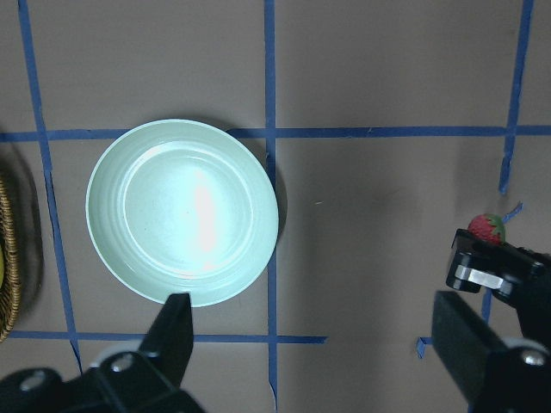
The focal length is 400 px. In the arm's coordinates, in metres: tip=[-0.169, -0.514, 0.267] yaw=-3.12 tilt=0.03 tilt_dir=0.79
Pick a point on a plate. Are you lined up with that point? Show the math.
Plate: pixel (182, 206)
Where the gripper would land: (304, 184)
Error right in the image ≈ -0.127 m
Error up in the image ≈ -0.021 m
Image right, in the arm's axes = (cos(yaw), sin(yaw)) = (cos(-3.12), sin(-3.12)) = (-1.000, -0.022)
Image up, in the arm's axes = (-sin(yaw), cos(yaw)) = (0.022, -1.000)
Move = error right × image right + error up × image up = -0.127 × (-1.000, -0.022) + (-0.021) × (0.022, -1.000) = (0.127, 0.024) m
New position = tip + move = (-0.169, -0.514) + (0.127, 0.024) = (-0.042, -0.490) m
Distance to move = √(0.127² + 0.024²) = 0.129 m
Lined up (within 0.02 m)? 0.129 ≥ 0.02, so no
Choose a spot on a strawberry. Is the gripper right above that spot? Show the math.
Strawberry: pixel (486, 227)
Where the gripper would land: (304, 184)
Error right in the image ≈ 0.163 m
Error up in the image ≈ -0.032 m
Image right, in the arm's axes = (cos(yaw), sin(yaw)) = (cos(-3.12), sin(-3.12)) = (-1.000, -0.022)
Image up, in the arm's axes = (-sin(yaw), cos(yaw)) = (0.022, -1.000)
Move = error right × image right + error up × image up = 0.163 × (-1.000, -0.022) + (-0.032) × (0.022, -1.000) = (-0.164, 0.028) m
New position = tip + move = (-0.169, -0.514) + (-0.164, 0.028) = (-0.333, -0.486) m
Distance to move = √((-0.164)² + 0.028²) = 0.166 m
Lined up (within 0.02 m)? 0.166 ≥ 0.02, so no
